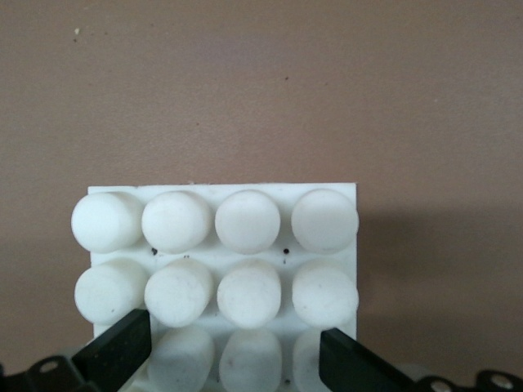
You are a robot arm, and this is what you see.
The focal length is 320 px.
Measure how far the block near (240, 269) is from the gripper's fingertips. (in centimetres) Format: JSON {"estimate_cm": 5.0}
